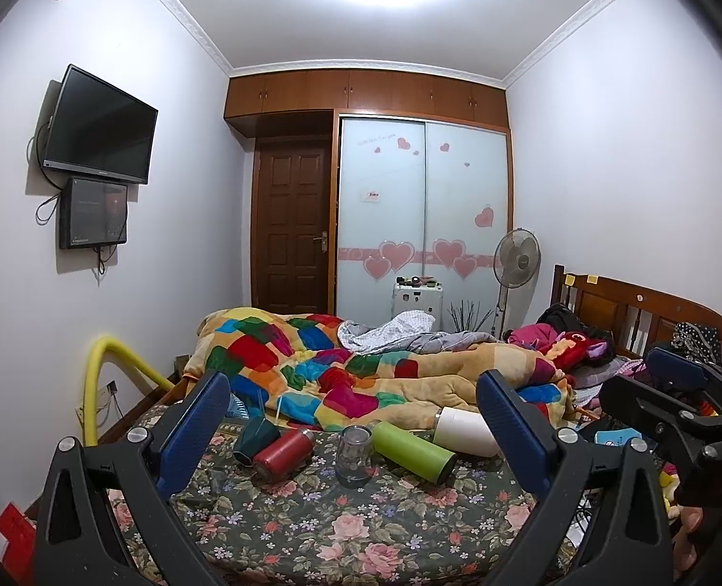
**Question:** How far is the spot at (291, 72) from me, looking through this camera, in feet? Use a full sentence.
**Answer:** From the look of it, the spot at (291, 72) is 6.7 feet from the camera.

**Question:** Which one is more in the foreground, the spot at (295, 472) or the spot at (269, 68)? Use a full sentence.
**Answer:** Between the spot at (295, 472) and the spot at (269, 68), the lens is nearest to the spot at (295, 472).

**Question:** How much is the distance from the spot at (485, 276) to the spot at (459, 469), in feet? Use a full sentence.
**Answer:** The distance of the spot at (485, 276) from the spot at (459, 469) is about 7.1 feet.

